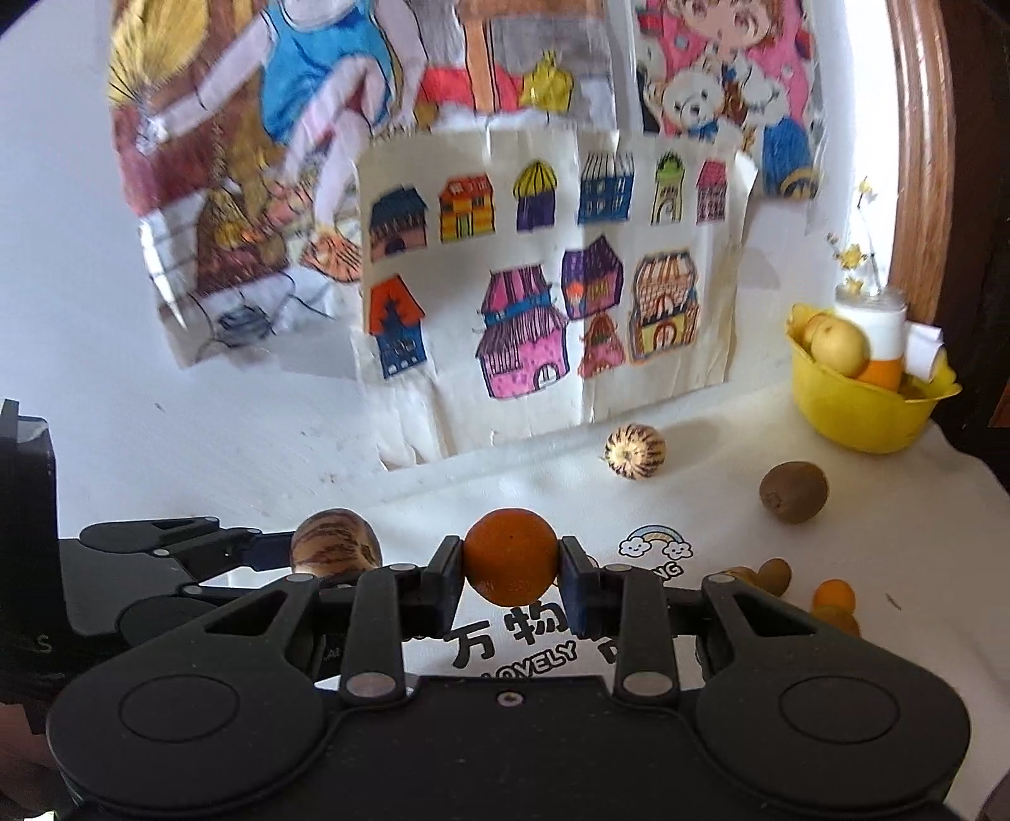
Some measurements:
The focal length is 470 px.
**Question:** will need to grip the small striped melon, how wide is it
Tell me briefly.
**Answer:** About 2.1 in.

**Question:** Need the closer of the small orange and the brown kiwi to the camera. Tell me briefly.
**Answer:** Should be the small orange.

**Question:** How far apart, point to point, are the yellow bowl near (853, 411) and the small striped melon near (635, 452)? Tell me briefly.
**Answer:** ~8.9 in

